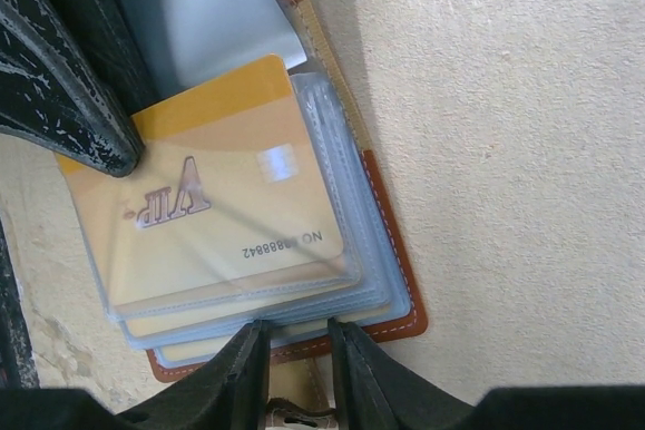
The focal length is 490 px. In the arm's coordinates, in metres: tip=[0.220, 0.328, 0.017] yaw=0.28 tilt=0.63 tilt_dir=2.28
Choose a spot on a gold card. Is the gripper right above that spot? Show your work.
Gold card: at (213, 227)
Where the gripper would land: (305, 338)
Error right in the image ≈ -0.024 m
Error up in the image ≈ 0.036 m
Image right, in the arm's axes = (cos(yaw), sin(yaw)) = (cos(0.28), sin(0.28)) = (0.961, 0.276)
Image up, in the arm's axes = (-sin(yaw), cos(yaw)) = (-0.276, 0.961)
Move = error right × image right + error up × image up = -0.024 × (0.961, 0.276) + 0.036 × (-0.276, 0.961) = (-0.033, 0.028) m
Target = tip + move = (0.220, 0.328) + (-0.033, 0.028) = (0.187, 0.356) m
Length of the move = √((-0.033)² + 0.028²) = 0.043 m
Lined up (within 0.02 m)? 0.043 ≥ 0.02, so no
